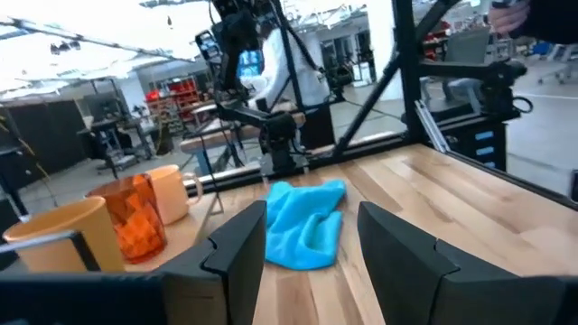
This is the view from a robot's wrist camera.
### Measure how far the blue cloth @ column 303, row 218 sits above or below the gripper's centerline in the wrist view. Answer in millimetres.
201 millimeters down

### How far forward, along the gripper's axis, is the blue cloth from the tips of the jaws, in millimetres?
345 millimeters

